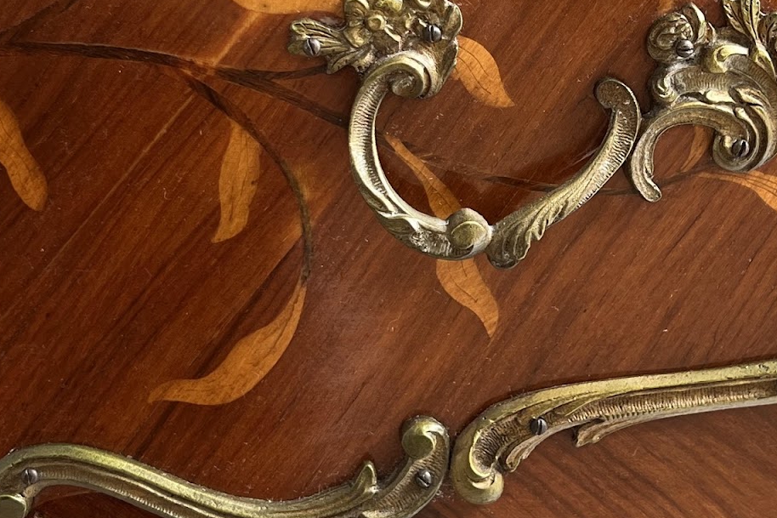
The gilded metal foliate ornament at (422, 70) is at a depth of 46.8 cm.
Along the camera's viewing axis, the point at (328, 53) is 46.7 cm out.
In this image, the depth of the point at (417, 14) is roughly 46.8 cm.
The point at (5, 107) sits 46.4 cm from the camera.
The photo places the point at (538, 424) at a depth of 50.0 cm.
